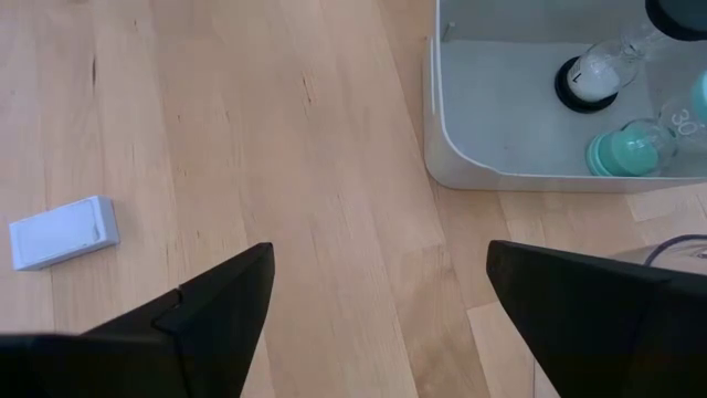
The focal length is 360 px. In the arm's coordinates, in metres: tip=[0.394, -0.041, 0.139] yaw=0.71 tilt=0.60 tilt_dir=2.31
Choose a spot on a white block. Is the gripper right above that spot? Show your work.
White block: at (72, 230)
Spot straight below the gripper: (370, 275)
Gap right in the image ≈ -0.206 m
Gap up in the image ≈ 0.028 m
Image right, in the arm's axes = (cos(yaw), sin(yaw)) = (cos(0.71), sin(0.71)) = (0.758, 0.652)
Image up, in the arm's axes = (-sin(yaw), cos(yaw)) = (-0.652, 0.758)
Move = gap right × image right + gap up × image up = -0.206 × (0.758, 0.652) + 0.028 × (-0.652, 0.758) = (-0.174, -0.113) m
Goal = tip + move = (0.394, -0.041) + (-0.174, -0.113) = (0.220, -0.154) m
Length of the move = √((-0.174)² + (-0.113)²) = 0.207 m
Lined up (within 0.02 m)? 0.207 ≥ 0.02, so no
